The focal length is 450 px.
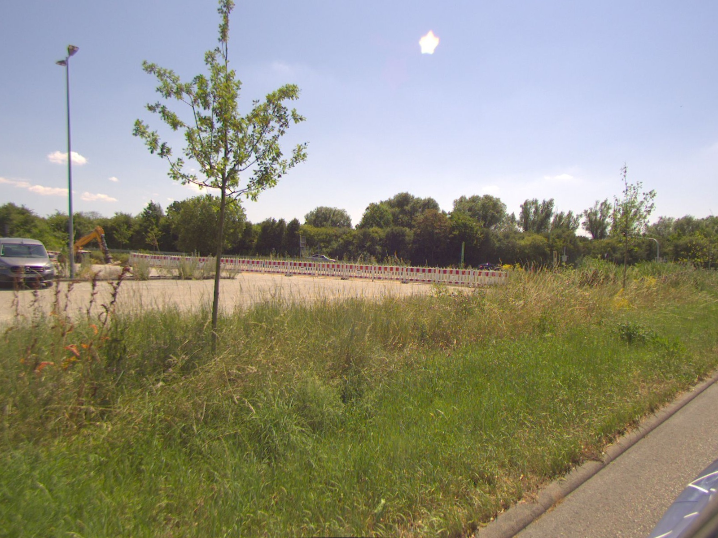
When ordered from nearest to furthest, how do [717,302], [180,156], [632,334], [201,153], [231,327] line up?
[180,156] → [201,153] → [231,327] → [632,334] → [717,302]

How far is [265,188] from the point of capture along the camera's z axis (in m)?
5.61

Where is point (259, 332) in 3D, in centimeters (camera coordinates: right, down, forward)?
(-144, 88, 636)

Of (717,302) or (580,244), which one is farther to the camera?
(580,244)

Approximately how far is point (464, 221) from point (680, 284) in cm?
5901

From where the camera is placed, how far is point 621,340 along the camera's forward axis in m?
7.84

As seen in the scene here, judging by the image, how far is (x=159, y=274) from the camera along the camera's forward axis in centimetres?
2393

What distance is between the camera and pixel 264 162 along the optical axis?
16.9ft

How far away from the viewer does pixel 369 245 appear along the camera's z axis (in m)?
78.9

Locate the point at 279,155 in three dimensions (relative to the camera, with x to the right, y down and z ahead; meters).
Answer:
(-0.93, -1.26, 5.11)

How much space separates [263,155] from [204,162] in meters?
0.73

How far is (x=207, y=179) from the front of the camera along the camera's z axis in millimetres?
5066

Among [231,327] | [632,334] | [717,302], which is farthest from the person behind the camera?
[717,302]

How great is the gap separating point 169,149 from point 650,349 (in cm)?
760

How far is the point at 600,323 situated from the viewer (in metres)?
8.52

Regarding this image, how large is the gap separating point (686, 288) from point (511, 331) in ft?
37.5

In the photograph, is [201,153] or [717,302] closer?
[201,153]

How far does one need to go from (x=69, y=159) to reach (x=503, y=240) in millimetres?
68364

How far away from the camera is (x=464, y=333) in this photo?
6916mm

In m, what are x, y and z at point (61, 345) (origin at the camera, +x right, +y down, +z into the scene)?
(-3.54, 0.87, 5.18)

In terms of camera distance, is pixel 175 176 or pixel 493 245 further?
pixel 493 245

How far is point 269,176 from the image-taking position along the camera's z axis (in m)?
5.35

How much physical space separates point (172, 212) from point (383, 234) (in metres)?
40.1
